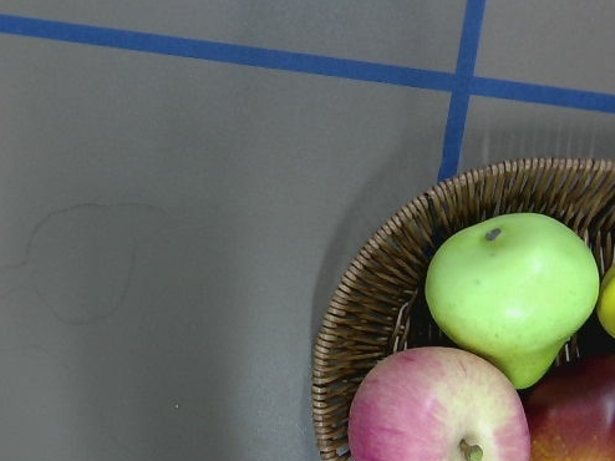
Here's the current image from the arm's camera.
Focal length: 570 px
Scanning the photo from top to bottom, which of the green pear or the red apple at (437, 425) would you reach first?
The green pear

The basket at (611, 201) would fall on which page of a book spread, left or right, if the image is printed as-is?
Right

If a printer prints this photo starting from its top edge, which of the green pear or the red apple gets printed first?
The green pear

A hand reaching in from which edge of the photo is less likely to knock the red apple, right or left?
Left

